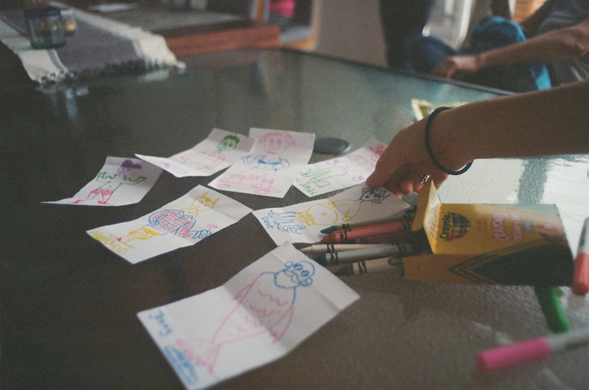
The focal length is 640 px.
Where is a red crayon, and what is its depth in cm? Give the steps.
Location: (366, 232)
Opposite edges: (321, 240), (410, 225)
Apparent size = √((410 - 321)² + (240 - 225)²) = 90 px
Real size ≈ 6.7 cm
Distance from the camera = focal length × real size / apparent size = 640 × 6.7 / 90 = 47.6 cm
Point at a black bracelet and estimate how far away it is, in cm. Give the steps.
Location: (430, 146)
Opposite edges: (429, 114), (450, 174)
Apparent size = √((450 - 429)² + (174 - 114)²) = 64 px
Real size ≈ 5.2 cm
Distance from the camera = focal length × real size / apparent size = 640 × 5.2 / 64 = 52.0 cm
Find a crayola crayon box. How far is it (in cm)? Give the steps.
Location: (489, 244)
Opposite edges: (412, 227), (571, 252)
Apparent size = √((571 - 412)² + (252 - 227)²) = 161 px
Real size ≈ 10.9 cm
Distance from the camera = focal length × real size / apparent size = 640 × 10.9 / 161 = 43.3 cm
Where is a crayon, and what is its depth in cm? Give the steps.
Location: (379, 221)
Opposite edges: (321, 232), (414, 213)
Apparent size = √((414 - 321)² + (232 - 213)²) = 95 px
Real size ≈ 7.3 cm
Distance from the camera = focal length × real size / apparent size = 640 × 7.3 / 95 = 49.2 cm
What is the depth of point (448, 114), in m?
0.506
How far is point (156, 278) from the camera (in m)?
0.442
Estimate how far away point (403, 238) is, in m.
0.463
